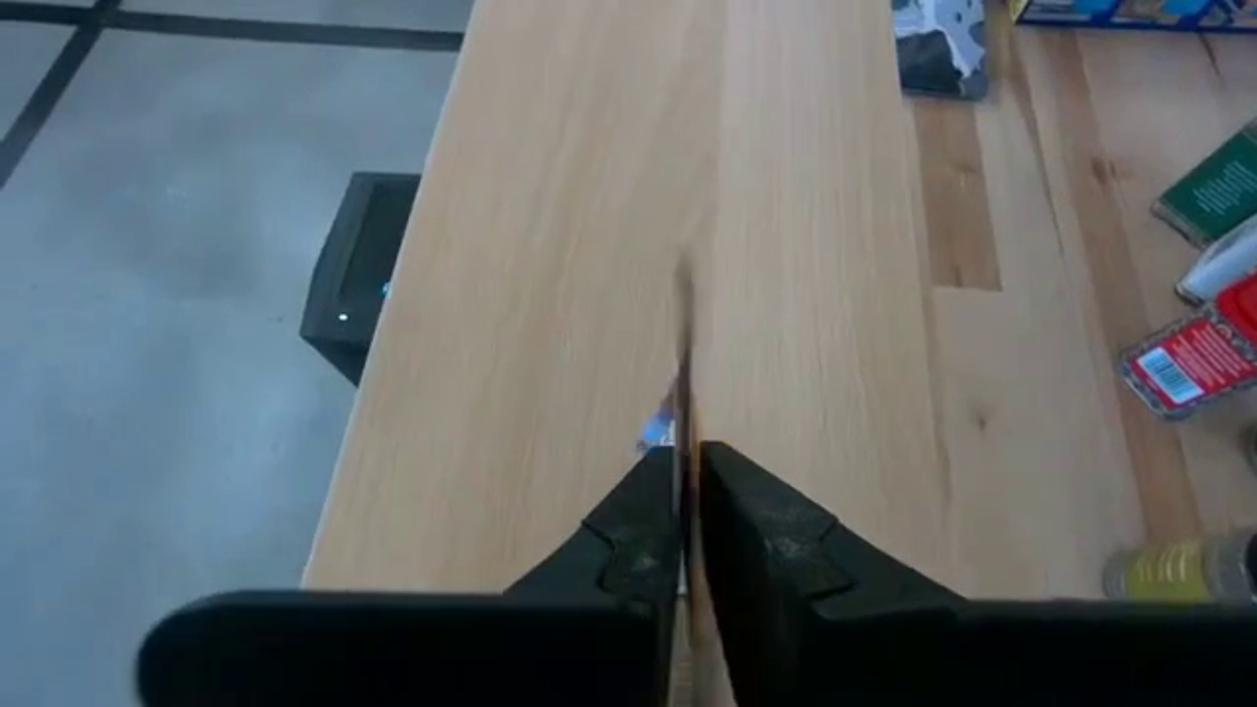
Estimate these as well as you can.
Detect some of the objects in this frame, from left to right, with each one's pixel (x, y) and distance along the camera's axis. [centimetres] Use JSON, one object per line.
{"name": "red spice container", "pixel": [1208, 354], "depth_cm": 32.3}
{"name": "green box", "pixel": [1218, 195], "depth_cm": 38.2}

